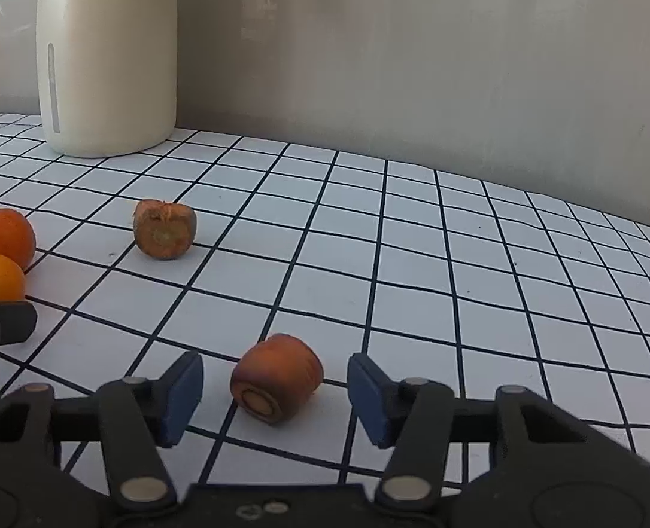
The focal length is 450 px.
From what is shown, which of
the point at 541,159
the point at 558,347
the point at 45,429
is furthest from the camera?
the point at 541,159

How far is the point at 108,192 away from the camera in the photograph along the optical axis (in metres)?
0.298

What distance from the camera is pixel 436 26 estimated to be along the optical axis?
14.48 inches

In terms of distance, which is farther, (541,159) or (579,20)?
(541,159)

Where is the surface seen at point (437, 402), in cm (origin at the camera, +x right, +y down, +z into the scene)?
(2.4, 2.9, 8.8)

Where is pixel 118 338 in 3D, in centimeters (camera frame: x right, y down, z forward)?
(-9.3, 3.4, 18.6)

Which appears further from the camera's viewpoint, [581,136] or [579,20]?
[581,136]

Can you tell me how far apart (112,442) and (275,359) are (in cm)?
9.3

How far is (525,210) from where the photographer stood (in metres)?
0.366

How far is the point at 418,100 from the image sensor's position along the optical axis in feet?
1.340

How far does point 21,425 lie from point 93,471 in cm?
7.6

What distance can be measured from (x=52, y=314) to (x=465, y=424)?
7.59 inches

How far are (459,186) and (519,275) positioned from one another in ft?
0.443

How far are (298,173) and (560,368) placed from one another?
0.817ft

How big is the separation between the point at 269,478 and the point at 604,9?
0.471m

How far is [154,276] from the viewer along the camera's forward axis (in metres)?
0.228

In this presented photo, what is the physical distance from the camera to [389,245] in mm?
286

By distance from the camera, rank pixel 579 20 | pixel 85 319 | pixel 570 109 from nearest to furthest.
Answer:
pixel 85 319 < pixel 579 20 < pixel 570 109

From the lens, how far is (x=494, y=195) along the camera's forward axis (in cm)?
38.2

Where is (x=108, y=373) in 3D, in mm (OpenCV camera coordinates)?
(-90, 47, 169)

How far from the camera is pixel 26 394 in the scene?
0.241 feet

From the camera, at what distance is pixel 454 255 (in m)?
0.287

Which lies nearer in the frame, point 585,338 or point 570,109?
point 585,338
